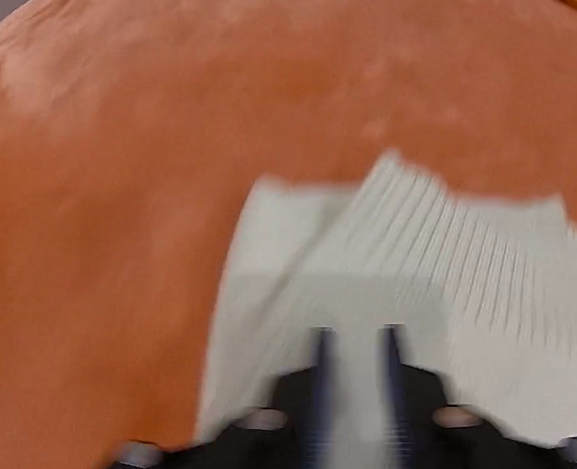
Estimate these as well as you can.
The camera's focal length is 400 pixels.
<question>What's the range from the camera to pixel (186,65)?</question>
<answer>roughly 272 millimetres</answer>
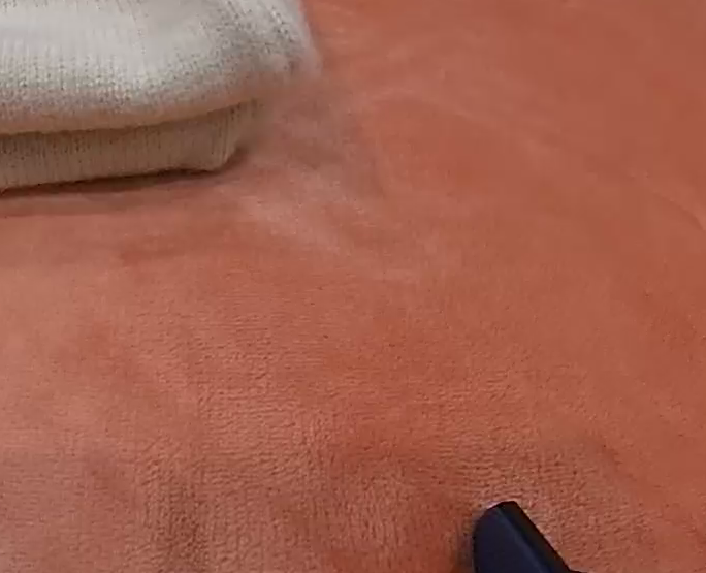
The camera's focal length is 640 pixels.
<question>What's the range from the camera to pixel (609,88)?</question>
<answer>roughly 255 millimetres</answer>
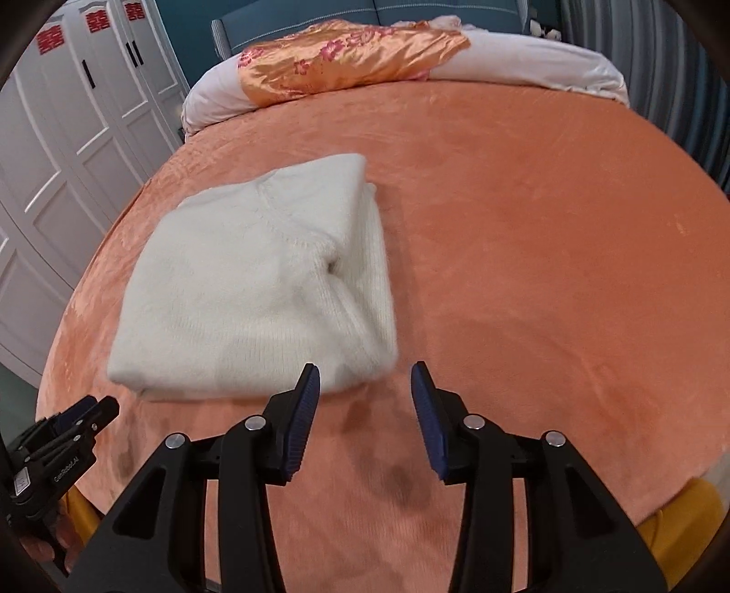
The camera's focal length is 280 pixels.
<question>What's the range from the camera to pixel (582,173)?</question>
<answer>roughly 276 millimetres</answer>
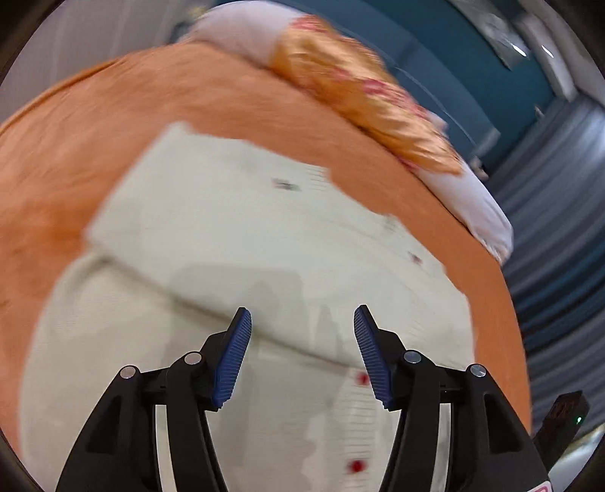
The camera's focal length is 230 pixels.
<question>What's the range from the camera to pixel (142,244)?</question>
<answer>roughly 140 millimetres</answer>
